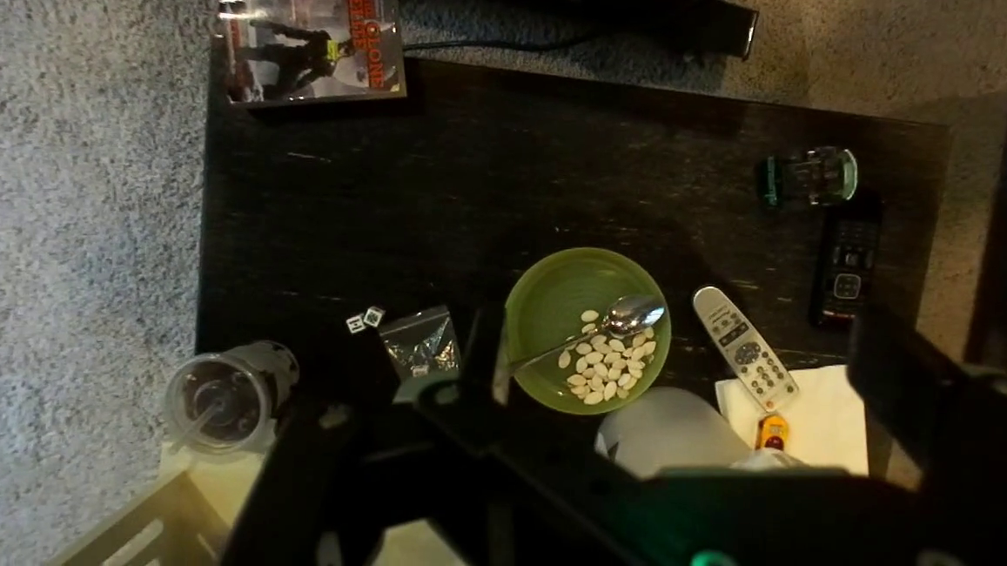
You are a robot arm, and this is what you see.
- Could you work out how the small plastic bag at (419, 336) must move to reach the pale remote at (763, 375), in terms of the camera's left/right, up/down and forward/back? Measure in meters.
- 0.378m to the right / 0.042m down / 0.004m back.
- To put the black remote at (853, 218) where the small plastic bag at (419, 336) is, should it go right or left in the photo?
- Left.
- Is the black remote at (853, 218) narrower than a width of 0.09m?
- Yes.
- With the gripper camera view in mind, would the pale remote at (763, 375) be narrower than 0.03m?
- No.
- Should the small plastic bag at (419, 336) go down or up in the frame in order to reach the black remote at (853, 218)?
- Up.
